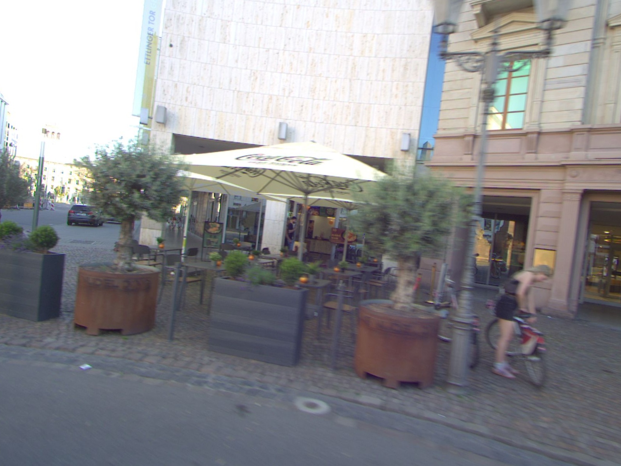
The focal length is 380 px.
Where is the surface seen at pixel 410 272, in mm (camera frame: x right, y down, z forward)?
(1134, 423, 4261)

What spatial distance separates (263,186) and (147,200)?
4.12 m

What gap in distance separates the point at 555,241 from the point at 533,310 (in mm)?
6377

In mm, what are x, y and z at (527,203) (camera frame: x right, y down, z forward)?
(6912, -894, 11841)

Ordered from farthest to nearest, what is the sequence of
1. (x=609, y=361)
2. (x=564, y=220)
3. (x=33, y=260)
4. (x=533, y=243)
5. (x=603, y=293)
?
(x=603, y=293)
(x=533, y=243)
(x=564, y=220)
(x=609, y=361)
(x=33, y=260)

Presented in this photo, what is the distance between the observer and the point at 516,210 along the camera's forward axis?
13.5 m

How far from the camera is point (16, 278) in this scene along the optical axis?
205 inches

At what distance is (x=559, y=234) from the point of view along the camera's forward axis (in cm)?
1003

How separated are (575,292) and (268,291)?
31.4ft

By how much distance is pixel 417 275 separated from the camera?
14.1ft

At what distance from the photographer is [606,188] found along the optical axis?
937 centimetres

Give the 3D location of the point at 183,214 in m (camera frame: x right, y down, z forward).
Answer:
(-1.80, -0.24, 5.59)

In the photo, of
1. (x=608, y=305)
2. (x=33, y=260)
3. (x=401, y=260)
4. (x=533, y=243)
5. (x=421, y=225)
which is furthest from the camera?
(x=608, y=305)

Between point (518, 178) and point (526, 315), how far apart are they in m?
7.21

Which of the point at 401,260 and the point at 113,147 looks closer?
the point at 401,260

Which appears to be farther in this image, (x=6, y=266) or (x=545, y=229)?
(x=545, y=229)

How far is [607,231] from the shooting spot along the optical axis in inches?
651

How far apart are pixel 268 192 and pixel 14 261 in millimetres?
5196

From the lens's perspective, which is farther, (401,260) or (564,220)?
(564,220)

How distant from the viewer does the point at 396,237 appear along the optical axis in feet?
13.6

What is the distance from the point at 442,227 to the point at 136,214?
11.9ft

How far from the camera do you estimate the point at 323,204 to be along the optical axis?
12848 millimetres

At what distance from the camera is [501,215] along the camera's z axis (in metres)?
15.0
